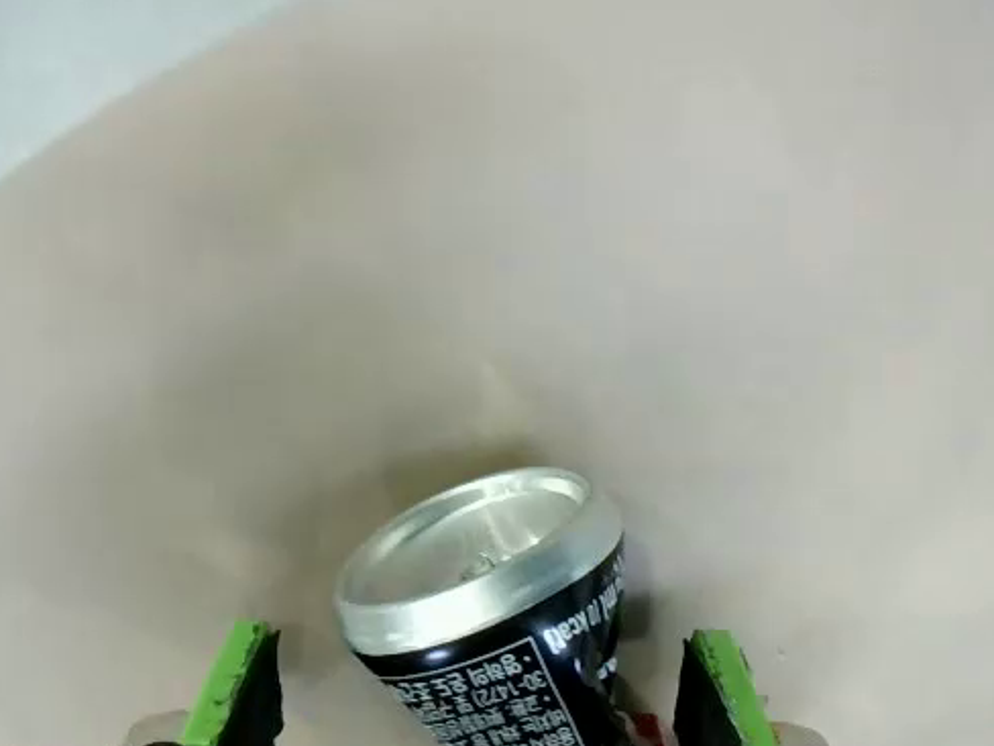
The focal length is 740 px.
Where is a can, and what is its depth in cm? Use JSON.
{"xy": [477, 604], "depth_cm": 11.4}
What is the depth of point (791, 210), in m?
0.130
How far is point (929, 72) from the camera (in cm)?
12.0
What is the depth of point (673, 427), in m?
0.143
